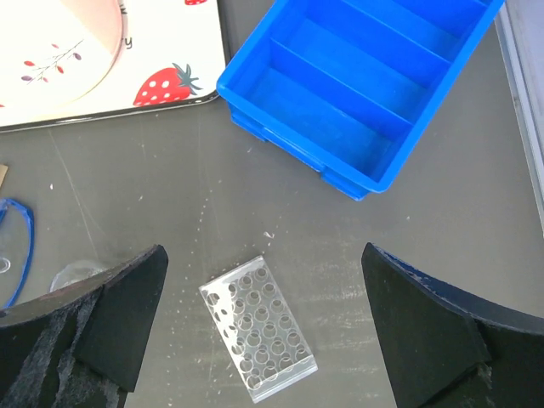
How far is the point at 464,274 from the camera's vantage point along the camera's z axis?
0.387 metres

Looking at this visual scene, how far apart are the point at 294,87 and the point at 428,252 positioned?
0.258m

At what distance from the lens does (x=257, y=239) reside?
1.298 feet

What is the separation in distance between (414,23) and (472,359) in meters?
0.474

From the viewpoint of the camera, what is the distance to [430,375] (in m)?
0.088

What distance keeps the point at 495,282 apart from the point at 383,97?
0.258 meters

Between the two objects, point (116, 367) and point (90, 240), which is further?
point (90, 240)

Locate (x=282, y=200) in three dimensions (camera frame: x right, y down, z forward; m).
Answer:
(0.013, -0.008, 0.401)

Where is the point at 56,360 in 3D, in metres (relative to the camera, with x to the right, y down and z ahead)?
(-0.047, 0.034, 0.073)

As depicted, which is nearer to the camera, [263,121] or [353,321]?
[263,121]

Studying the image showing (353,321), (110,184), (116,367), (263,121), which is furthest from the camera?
(110,184)

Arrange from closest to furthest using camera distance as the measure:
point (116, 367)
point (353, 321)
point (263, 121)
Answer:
point (116, 367)
point (263, 121)
point (353, 321)

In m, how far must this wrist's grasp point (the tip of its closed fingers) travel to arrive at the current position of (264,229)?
0.248

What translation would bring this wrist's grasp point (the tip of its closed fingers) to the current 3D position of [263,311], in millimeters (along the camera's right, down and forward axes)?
(-5, 100, 232)

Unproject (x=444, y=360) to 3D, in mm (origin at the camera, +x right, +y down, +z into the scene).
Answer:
(43, 38, 81)

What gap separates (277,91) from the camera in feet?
1.361

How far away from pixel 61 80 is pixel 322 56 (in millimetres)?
332

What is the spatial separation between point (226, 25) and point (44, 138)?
27.5cm

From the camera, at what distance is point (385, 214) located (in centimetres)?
39.8

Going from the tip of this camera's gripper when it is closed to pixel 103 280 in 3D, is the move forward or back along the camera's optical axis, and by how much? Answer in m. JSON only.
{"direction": "back", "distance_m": 0.050}

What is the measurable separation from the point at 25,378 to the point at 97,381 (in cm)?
3.0

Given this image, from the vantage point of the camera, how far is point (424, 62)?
385mm

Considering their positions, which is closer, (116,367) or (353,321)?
(116,367)

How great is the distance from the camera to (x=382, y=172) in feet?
1.111

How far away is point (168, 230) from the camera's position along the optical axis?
39.8 centimetres

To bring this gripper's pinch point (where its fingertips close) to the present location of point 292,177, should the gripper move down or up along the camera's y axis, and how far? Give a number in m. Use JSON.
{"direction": "up", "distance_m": 0.056}

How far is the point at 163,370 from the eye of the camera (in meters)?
0.377
